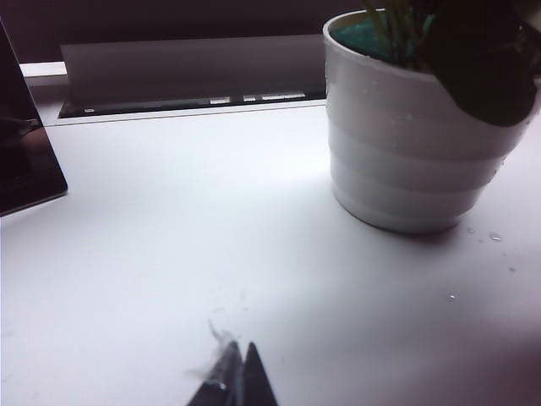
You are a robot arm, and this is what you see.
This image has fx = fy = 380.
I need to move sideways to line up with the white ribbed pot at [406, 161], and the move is 9.2 cm right.
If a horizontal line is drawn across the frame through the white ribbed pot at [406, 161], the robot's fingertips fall below it.
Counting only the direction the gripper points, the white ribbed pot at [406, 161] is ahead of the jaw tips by 17.0 cm.
